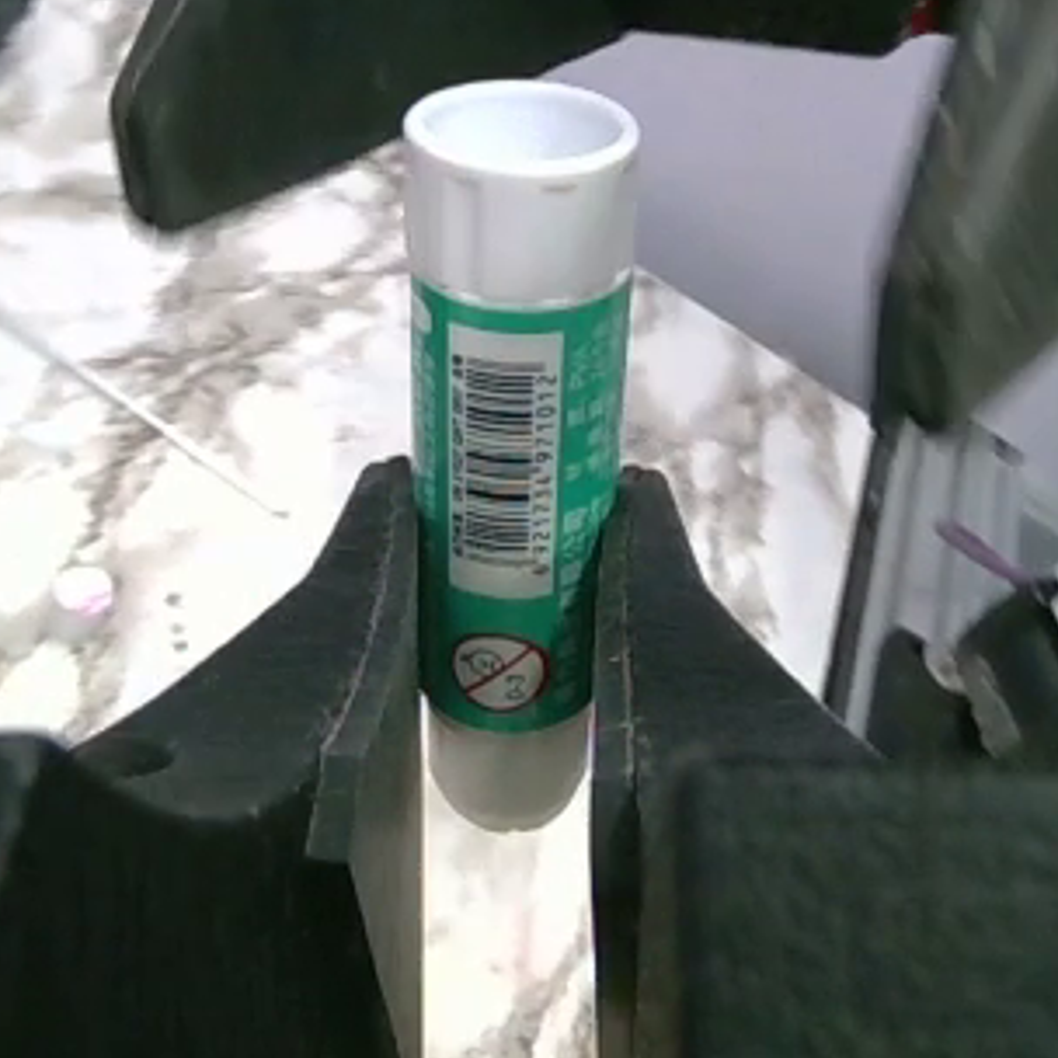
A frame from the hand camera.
- Quick one: depth of the glue stick, in m? Format: JSON
- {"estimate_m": 0.105}
- will need to grip the glue stick, how wide is it
Measure in m. Format: JSON
- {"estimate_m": 0.018}
